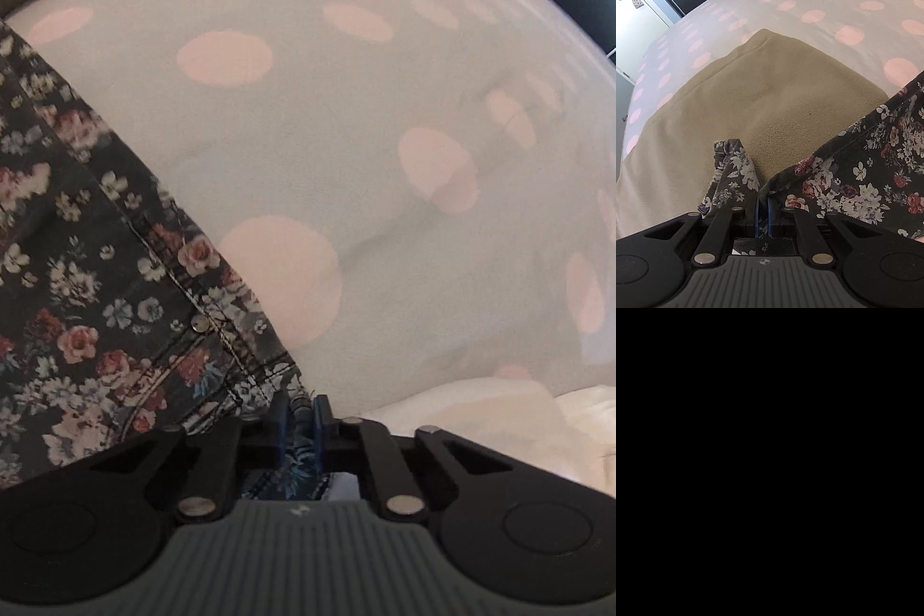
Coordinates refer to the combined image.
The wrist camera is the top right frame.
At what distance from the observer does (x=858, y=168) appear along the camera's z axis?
0.174m

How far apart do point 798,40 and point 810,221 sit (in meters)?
0.292

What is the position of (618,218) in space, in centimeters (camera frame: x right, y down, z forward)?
(-27.7, 11.8, 27.2)

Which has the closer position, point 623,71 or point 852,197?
point 852,197

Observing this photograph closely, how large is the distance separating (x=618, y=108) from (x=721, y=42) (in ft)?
5.569

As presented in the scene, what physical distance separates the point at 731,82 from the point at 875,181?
230 millimetres

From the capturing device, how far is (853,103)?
0.214 m

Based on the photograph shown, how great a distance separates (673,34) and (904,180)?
1151mm

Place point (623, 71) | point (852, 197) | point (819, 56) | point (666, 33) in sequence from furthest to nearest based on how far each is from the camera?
1. point (623, 71)
2. point (666, 33)
3. point (819, 56)
4. point (852, 197)

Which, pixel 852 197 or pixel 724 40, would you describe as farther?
pixel 724 40

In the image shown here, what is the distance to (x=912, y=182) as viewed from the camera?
0.157 metres

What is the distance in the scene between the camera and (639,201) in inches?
10.34

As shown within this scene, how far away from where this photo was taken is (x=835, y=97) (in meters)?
0.221

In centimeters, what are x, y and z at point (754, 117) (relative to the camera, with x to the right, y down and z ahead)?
(-1.8, -4.4, 23.8)

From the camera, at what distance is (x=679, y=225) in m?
0.083

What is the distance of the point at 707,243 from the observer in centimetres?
6.8

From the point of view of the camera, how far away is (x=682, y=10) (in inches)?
60.40
